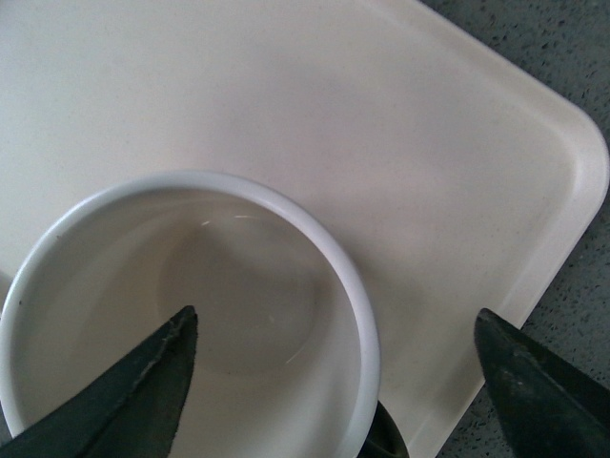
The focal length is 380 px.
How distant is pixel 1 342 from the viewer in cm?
8.9

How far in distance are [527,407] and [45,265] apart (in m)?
0.115

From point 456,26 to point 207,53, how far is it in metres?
0.120

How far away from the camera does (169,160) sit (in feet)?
0.581

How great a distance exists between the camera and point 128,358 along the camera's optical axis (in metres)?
0.077

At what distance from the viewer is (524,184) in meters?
0.182

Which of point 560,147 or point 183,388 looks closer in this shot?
point 183,388

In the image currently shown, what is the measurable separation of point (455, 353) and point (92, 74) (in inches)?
8.52

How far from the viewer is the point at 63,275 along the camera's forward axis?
0.331 ft

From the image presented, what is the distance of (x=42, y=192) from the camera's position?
0.577 feet

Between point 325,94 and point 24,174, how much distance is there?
5.74 inches

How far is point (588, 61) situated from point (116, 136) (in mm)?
229

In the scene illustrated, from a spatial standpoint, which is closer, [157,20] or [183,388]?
[183,388]

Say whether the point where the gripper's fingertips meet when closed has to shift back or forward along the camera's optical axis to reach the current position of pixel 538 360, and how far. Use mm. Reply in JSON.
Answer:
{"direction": "back", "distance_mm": 23}

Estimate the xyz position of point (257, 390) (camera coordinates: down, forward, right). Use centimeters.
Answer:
(7.0, 16.9, -2.1)

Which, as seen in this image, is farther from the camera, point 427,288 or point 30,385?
point 427,288

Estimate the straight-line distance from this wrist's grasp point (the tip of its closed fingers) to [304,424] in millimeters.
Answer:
51

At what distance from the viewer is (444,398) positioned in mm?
180

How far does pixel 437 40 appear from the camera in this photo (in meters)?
0.178

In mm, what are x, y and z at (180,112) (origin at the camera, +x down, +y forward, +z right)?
(-57, 177, -58)

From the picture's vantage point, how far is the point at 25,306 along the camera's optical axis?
91mm

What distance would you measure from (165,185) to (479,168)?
0.490ft

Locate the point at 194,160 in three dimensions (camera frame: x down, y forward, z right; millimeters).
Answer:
(-34, 177, -52)

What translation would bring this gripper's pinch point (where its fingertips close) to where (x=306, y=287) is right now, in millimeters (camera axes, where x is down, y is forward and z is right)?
(3, 78, -7)

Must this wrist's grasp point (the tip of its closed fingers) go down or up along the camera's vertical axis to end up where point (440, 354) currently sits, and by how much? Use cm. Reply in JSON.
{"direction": "down", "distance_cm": 3.5}
